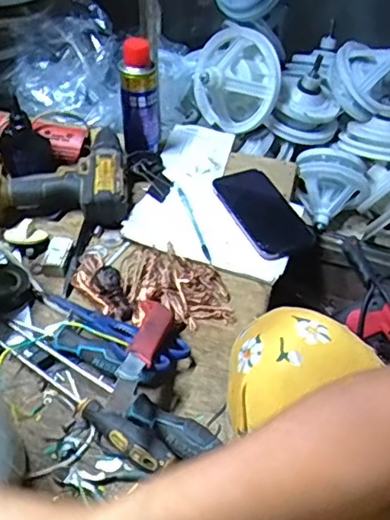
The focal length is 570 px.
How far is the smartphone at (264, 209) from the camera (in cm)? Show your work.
Edges: (235, 173), (296, 254)
Real size across the view ≈ 13.6 cm
Size in the image = √((296 - 235)² + (254 - 173)²) = 101 px
Depth = focal length · real size / size in the image = 570 · 13.6 / 101 = 76.8 cm
